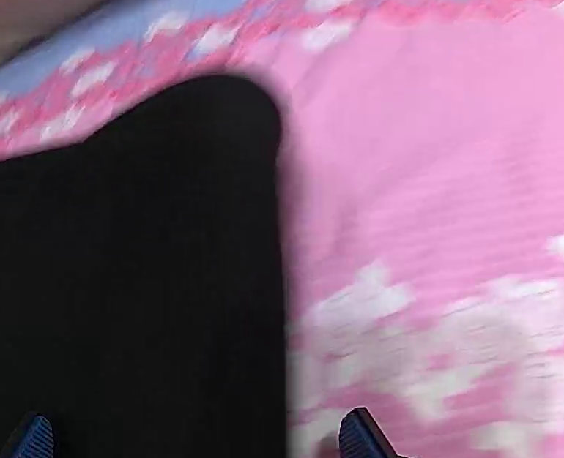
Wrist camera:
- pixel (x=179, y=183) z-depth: 17.1cm.
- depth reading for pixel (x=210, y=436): 11.4cm.
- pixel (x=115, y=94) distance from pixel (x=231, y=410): 22.9cm.
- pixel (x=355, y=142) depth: 18.3cm.
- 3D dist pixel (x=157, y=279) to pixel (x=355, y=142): 9.6cm.
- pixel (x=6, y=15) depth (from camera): 36.0cm.
